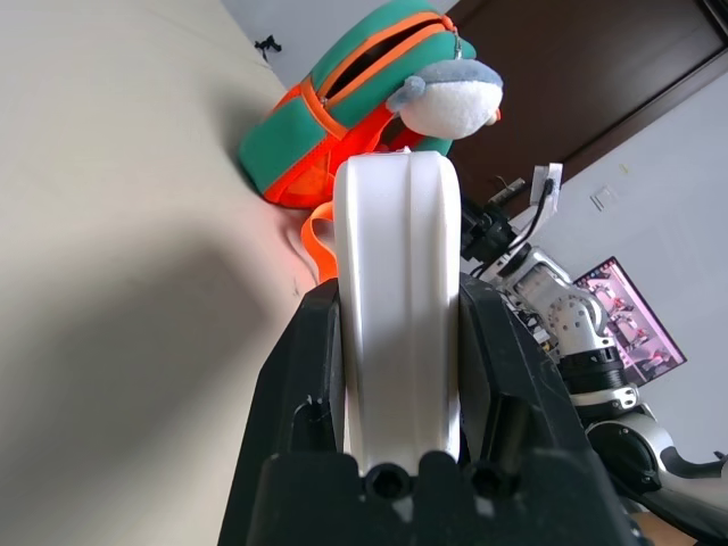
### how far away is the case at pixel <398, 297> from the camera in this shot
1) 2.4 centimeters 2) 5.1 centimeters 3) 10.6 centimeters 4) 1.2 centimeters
3

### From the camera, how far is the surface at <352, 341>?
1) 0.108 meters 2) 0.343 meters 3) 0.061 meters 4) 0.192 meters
1

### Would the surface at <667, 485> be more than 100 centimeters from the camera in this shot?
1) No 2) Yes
1

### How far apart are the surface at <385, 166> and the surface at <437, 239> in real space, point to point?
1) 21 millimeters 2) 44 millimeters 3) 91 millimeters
1

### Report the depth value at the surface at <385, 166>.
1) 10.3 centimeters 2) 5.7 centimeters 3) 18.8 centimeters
1

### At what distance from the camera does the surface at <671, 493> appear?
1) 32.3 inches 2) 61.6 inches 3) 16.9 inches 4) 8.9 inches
3

